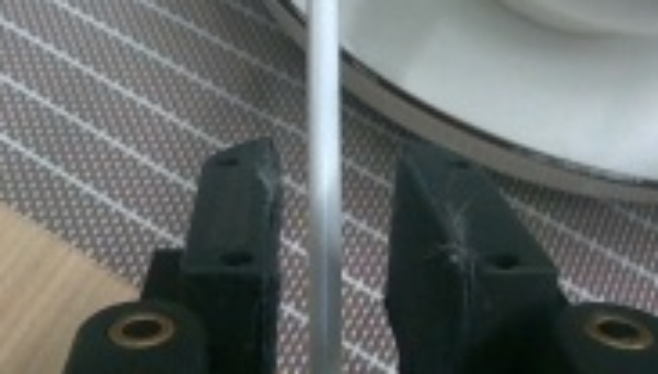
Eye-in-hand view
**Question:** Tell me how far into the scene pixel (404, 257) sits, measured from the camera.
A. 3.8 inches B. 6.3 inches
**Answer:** A.

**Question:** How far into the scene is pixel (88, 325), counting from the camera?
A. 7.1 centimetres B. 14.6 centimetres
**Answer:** A.

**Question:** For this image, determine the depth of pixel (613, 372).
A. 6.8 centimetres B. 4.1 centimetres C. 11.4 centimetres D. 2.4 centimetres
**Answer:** A.

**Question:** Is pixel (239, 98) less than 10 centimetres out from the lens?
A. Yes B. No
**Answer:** B.

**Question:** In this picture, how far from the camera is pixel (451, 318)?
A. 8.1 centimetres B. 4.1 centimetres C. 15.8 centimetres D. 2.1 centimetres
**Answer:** A.

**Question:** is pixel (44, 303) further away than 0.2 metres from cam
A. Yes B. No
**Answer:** B.

